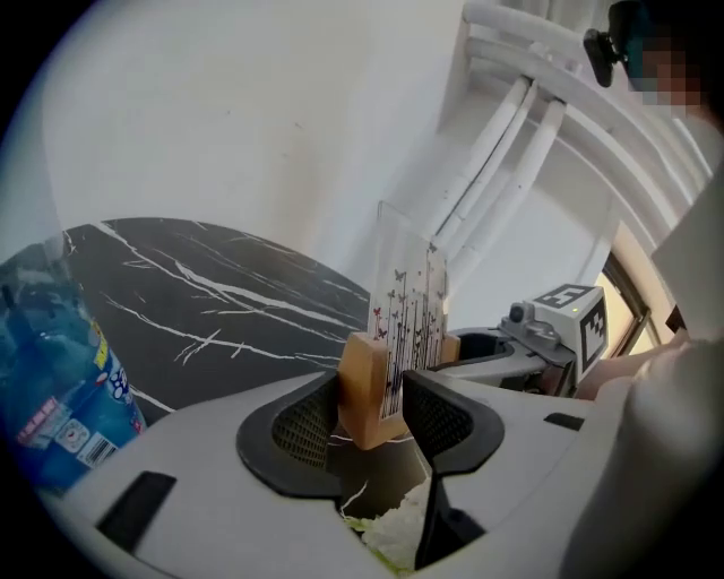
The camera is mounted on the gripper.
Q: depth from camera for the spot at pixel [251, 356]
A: 14.9 cm.
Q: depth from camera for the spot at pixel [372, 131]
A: 43.7 cm.
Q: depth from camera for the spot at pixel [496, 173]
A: 46.8 cm.
